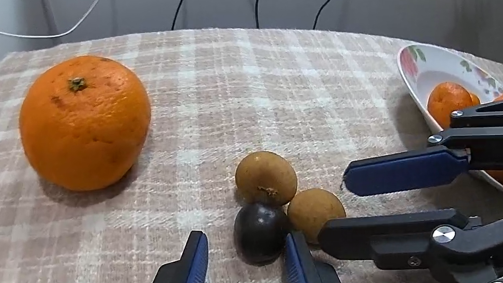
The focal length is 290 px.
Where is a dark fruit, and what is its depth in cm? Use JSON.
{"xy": [261, 233], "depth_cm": 11.7}
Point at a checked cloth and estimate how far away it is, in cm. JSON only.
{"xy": [253, 77], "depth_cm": 20.7}
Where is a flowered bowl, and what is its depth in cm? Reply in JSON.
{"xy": [423, 70], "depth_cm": 21.4}
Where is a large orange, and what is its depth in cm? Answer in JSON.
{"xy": [85, 123], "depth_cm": 10.8}
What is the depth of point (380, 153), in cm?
17.4
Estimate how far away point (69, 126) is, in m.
0.11
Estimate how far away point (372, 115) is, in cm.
19.7
